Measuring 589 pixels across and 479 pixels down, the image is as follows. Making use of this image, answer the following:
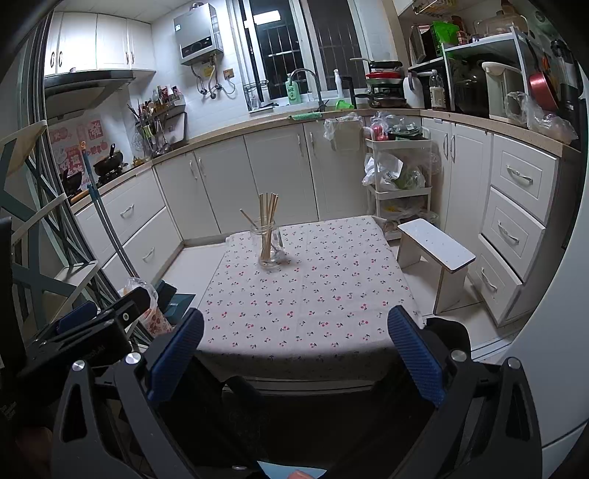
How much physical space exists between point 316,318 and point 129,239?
1.279 metres

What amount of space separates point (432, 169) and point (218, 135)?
1281 millimetres

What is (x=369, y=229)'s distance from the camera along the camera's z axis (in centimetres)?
68.3

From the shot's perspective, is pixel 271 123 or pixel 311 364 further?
pixel 271 123

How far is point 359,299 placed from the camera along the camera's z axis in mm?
467

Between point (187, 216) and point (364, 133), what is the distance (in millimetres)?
1351

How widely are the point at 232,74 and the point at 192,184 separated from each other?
3.269ft

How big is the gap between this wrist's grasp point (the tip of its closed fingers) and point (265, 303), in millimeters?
398

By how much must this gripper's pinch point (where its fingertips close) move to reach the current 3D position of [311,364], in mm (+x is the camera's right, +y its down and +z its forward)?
(28, 182, 257)

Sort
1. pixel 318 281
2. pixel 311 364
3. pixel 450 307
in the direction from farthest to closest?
pixel 450 307 > pixel 318 281 > pixel 311 364

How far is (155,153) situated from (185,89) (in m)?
0.629

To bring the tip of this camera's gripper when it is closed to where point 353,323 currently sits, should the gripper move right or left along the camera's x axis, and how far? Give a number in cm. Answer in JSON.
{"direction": "right", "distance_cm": 11.0}

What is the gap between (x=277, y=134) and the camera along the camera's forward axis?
3.999 feet

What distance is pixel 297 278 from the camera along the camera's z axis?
0.567 metres

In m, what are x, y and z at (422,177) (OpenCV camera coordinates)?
(0.674, -0.376, 1.034)

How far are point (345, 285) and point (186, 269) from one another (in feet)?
4.083

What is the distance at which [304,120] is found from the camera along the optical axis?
1153mm

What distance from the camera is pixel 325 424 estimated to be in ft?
1.801

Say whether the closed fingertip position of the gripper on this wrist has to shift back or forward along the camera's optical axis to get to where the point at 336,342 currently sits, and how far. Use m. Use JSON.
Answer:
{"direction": "forward", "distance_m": 0.260}

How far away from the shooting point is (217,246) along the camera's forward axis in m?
1.585

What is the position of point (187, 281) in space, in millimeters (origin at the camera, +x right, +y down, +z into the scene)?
(-685, 211, 1303)

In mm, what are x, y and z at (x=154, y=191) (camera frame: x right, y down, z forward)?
(-1032, -408, 1380)

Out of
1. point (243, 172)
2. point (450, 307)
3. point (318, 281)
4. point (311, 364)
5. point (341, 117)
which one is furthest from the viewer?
point (243, 172)

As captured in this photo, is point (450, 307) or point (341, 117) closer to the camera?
point (450, 307)

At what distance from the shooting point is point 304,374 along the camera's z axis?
1.326ft

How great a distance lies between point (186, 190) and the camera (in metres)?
1.460

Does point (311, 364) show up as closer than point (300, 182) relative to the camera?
Yes
